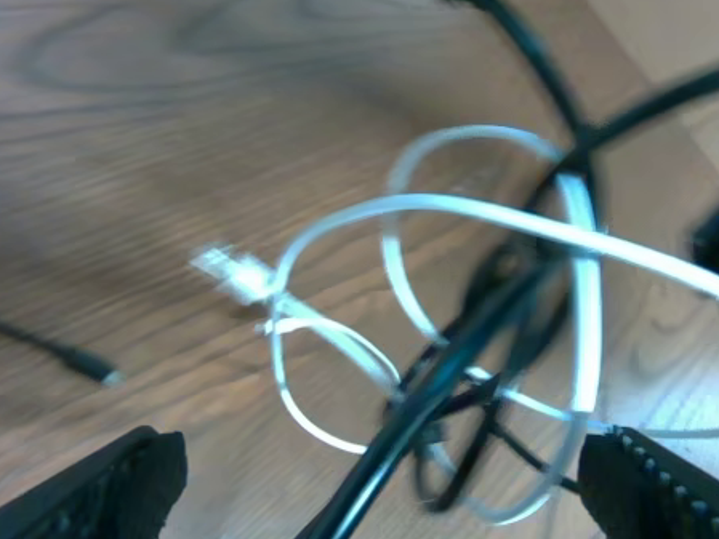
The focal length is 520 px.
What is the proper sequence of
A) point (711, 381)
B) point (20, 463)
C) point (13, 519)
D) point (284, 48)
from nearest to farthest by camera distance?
point (13, 519)
point (20, 463)
point (284, 48)
point (711, 381)

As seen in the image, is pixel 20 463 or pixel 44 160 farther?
pixel 44 160

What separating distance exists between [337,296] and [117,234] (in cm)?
14.4

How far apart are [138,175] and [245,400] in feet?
0.517

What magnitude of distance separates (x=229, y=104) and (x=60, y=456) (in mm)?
258

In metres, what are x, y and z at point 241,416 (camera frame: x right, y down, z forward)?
(-0.068, 0.085, 0.304)

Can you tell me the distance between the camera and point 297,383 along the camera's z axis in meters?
0.328

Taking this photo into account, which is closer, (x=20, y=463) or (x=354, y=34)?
(x=20, y=463)

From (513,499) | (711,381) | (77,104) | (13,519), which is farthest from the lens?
(711,381)

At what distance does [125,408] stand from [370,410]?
147mm

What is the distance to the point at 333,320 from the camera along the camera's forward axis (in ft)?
1.174

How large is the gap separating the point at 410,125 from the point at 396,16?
14.6 cm

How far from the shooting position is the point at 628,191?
0.625 metres

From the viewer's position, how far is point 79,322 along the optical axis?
0.937 feet

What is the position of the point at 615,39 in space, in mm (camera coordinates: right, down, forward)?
(408, -367, 806)

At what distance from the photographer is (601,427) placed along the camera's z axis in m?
0.437

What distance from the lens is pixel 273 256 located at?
0.357 meters

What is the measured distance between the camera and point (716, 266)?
0.088 metres

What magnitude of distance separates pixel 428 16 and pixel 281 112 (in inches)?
10.28

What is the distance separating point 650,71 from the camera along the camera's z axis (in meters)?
0.794

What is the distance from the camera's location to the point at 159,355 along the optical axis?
0.975 ft

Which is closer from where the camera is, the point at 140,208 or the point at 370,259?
the point at 140,208

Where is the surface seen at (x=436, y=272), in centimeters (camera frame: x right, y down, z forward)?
(6.3, 0.3, 42.0)
